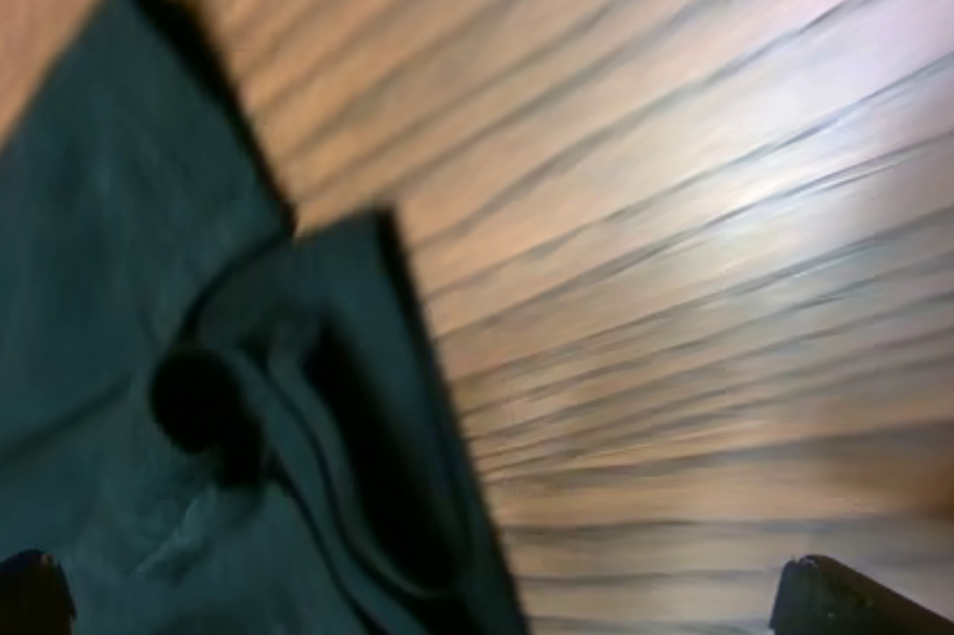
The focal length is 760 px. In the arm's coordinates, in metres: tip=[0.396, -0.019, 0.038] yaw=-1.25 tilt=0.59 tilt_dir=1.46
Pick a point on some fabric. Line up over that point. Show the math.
Fabric: at (131, 391)
Going straight down, the gripper lands at: (563, 469)
Gap right in the image ≈ -0.120 m
Gap up in the image ≈ -0.005 m, ignoring height (the point only appears above the landing spot because of the viewpoint)
Image right, in the arm's axes = (cos(yaw), sin(yaw)) = (cos(-1.25), sin(-1.25)) = (0.315, -0.949)
Image up, in the arm's axes = (-sin(yaw), cos(yaw)) = (0.949, 0.315)
Move = gap right · image right + gap up · image up = -0.120 · (0.315, -0.949) + (-0.005) · (0.949, 0.315) = (-0.043, 0.112) m
Target = tip + move = (0.396, -0.019) + (-0.043, 0.112) = (0.353, 0.093) m
Distance to move = √((-0.043)² + 0.112²) = 0.120 m
Already lined up (within 0.02 m)? 0.120 ≥ 0.02, so no
